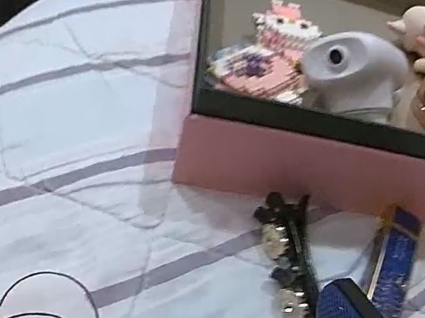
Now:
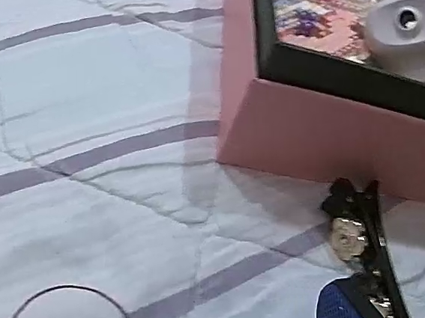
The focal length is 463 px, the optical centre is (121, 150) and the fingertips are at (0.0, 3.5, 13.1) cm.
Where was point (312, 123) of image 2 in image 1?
[245, 148]
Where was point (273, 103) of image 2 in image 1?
[208, 134]
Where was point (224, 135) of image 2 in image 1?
[176, 160]
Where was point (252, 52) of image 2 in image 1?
[190, 94]
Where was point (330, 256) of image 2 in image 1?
[260, 255]
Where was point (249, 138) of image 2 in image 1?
[194, 162]
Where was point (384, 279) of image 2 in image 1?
[303, 274]
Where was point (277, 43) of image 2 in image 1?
[205, 88]
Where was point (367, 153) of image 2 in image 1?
[296, 172]
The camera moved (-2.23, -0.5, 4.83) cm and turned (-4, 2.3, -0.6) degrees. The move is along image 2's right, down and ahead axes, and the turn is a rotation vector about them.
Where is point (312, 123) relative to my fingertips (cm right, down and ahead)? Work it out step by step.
Match in image 1: (245, 148)
Lens distortion: too large to triangulate
Estimated depth ≈ 15.1 cm
Right of the camera ≈ 6.6 cm
Down from the camera ≈ -0.9 cm
From the fingertips = (right, down, depth) - fingertips = (6.6, -0.9, 15.1) - (0.0, 3.5, 13.1) = (6.6, -4.4, 2.0) cm
Between the fingers? no
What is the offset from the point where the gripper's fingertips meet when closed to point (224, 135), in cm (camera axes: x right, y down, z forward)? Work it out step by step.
Match in image 1: (176, 160)
Lens distortion: small
Corrected for the turn = (176, 160) rotated by (4, -2.3, 0.6) degrees = (157, 128)
Shift in x = 157 - 224 = -67 px
Pixels from centre = 157 - 121 = 36 px
Depth = (focal length * move right - pixels from centre * move ahead) / shift = (463 * (-2.23) - 36 * 4.83) / (-67) = (-1032.49 - 173.88) / (-67) = -1206.37 / (-67) = 18.0 cm
Right of the camera = (x - centre x) * depth / focal length = (224 - 121) * 18.0 / 463 = 4.0 cm
Down from the camera = (y - centre y) * depth / focal length = (135 - 150) * 18.0 / 463 = -0.6 cm
From the fingertips = (right, down, depth) - fingertips = (4.0, -0.6, 18.0) - (0.0, 3.5, 13.1) = (4.0, -4.1, 4.9) cm
Between the fingers? no
